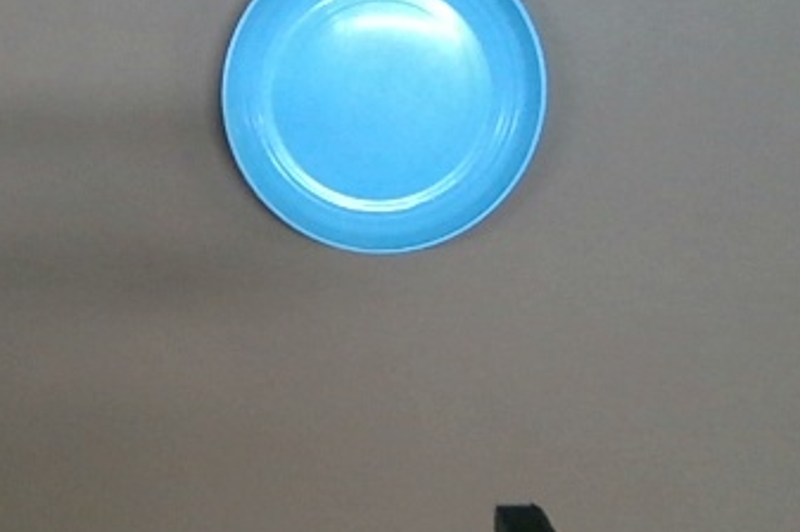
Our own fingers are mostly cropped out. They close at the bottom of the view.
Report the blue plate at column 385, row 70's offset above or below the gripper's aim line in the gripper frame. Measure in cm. You'd move 8.4 cm up.
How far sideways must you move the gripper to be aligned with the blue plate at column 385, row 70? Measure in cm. Close to 7.6 cm to the right.
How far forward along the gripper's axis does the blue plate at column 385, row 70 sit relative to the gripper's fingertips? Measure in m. Around 0.422 m forward.
